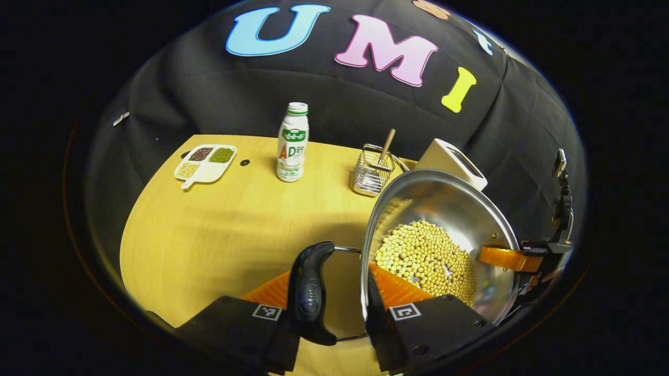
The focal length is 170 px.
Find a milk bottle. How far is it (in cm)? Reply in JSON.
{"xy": [292, 143], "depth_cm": 31.7}
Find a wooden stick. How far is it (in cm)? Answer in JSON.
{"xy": [388, 143], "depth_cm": 41.1}
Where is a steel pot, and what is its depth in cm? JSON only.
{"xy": [443, 203], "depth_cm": 21.9}
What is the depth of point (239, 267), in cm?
22.2
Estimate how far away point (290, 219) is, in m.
0.321
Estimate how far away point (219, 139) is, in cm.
45.6
